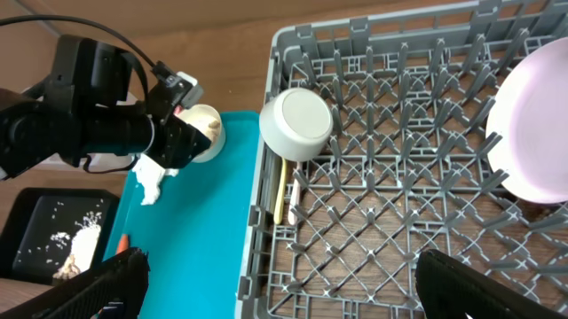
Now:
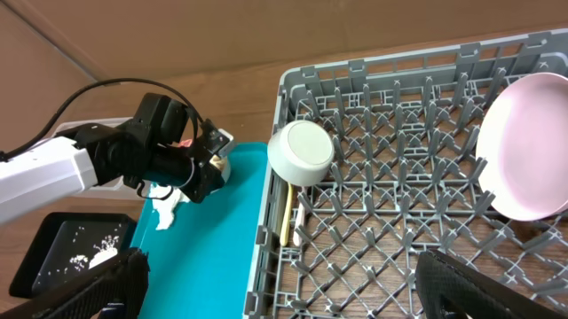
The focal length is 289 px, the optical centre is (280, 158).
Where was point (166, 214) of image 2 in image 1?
[151, 189]
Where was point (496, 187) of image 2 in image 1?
[507, 165]
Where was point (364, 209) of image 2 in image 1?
[363, 185]
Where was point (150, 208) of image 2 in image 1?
[133, 182]
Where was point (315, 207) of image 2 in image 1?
[311, 183]
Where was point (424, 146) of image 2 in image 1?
[430, 117]
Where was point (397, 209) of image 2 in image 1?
[398, 185]
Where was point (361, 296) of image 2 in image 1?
[359, 275]
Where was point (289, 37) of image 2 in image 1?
out of view
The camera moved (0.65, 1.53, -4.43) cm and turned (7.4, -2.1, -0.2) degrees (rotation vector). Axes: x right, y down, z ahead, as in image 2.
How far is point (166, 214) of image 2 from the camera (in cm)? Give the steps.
In image 1: (151, 189)
Lens distortion: small
With the camera's turn undone = (151, 189) rotated by (-7.4, 2.1, 0.2) degrees = (161, 226)
Shift in y = 226 − 214 = 12 px
Pixels from centre = 226 − 158 = 68 px
Depth = (focal length × move down − pixels from centre × move ahead) / shift = (289 × 1.53 − 68 × (-4.43)) / 12 = (442.17 − (-301.24)) / 12 = 743.41 / 12 = 62.0 cm
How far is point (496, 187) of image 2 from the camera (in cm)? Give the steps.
In image 1: (507, 165)
Lens distortion: small
With the camera's turn undone = (507, 165) rotated by (-7.4, 2.1, 0.2) degrees = (527, 204)
Shift in x = 527 − 496 = 31 px
Pixels from centre = 527 − 280 = 247 px
Depth = (focal length × move right − pixels from centre × move ahead) / shift = (289 × 0.65 − 247 × (-4.43)) / 31 = (187.85 − (-1094.21)) / 31 = 1282.06 / 31 = 41.4 cm
